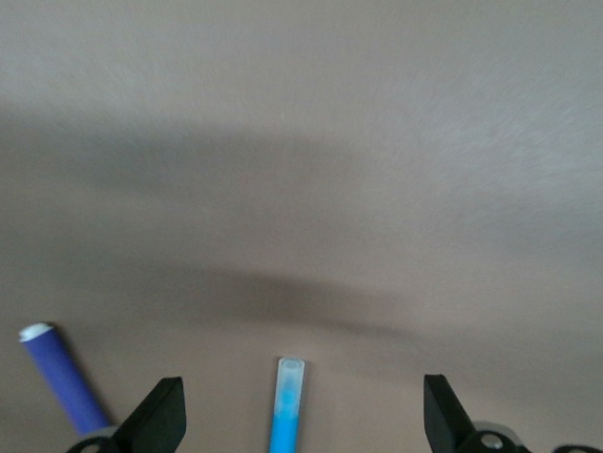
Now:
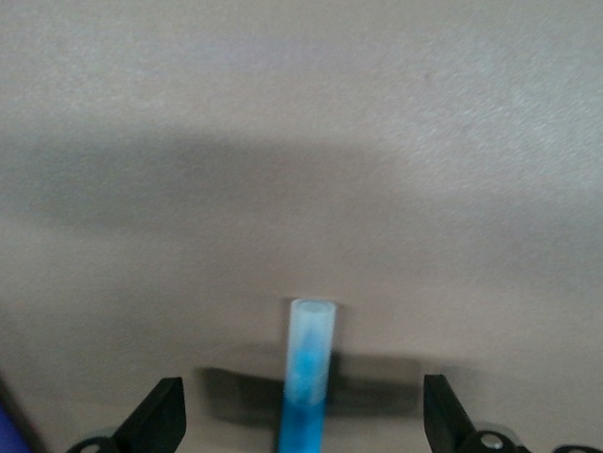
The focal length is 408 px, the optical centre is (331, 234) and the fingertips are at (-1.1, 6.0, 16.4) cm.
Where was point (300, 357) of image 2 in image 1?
[282, 392]
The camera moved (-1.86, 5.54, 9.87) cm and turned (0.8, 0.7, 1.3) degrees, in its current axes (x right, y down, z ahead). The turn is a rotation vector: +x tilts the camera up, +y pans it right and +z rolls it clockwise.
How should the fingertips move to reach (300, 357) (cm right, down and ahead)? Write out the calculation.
Match in image 1: (282, 392)
Lens distortion: small
Without the rotation = (282, 392) rotated by (-0.8, -0.7, -1.3) degrees = (280, 400)
Disparity in y = 400 − 357 = 43 px
Pixels from centre = 400 − 234 = 166 px
Depth = (focal length × move down − pixels from centre × move ahead) ÷ disparity = (408 × 5.54 − 166 × 9.87) ÷ 43 = (2260.32 − 1638.42) ÷ 43 = 621.9 ÷ 43 = 14.5 cm
Right of the camera = (x − centre x) × depth ÷ focal length = (300 − 331) × 14.5 ÷ 408 = -1.1 cm
Down from the camera = (y − centre y) × depth ÷ focal length = (357 − 234) × 14.5 ÷ 408 = 4.4 cm
Offset = (right, down, depth) − fingertips = (-1.1, 4.4, 14.5) − (-1.1, 6.0, 16.4) = (0.0, -1.6, -1.9) cm
If I closed now, would that point be between the fingertips? no
